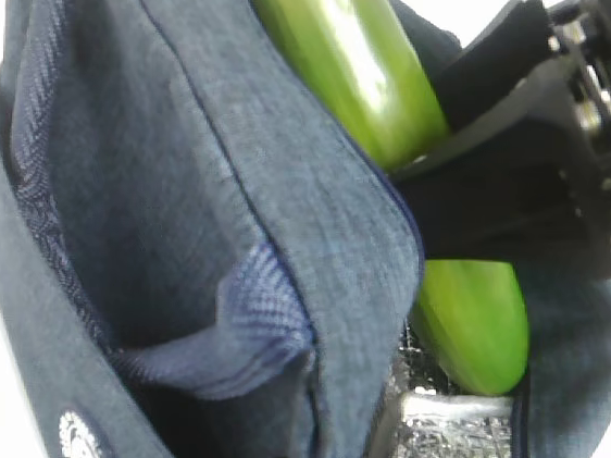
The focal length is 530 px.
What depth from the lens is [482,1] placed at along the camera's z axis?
1.791 ft

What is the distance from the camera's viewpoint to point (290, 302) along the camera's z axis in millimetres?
95

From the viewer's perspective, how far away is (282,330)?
0.311 ft

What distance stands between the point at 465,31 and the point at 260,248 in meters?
0.479

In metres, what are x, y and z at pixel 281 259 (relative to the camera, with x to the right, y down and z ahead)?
(-0.004, 0.006, 0.097)

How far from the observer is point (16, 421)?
23.2cm

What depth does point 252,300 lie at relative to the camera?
3.80 inches

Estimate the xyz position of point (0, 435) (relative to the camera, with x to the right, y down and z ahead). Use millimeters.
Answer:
(-128, 87, 228)

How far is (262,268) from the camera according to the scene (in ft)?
0.318

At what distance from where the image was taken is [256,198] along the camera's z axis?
0.100 meters

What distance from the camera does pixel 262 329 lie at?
9.6cm

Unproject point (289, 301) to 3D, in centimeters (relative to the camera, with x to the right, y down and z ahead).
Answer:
(-0.3, 1.3, 9.5)

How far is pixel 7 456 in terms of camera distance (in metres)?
0.225
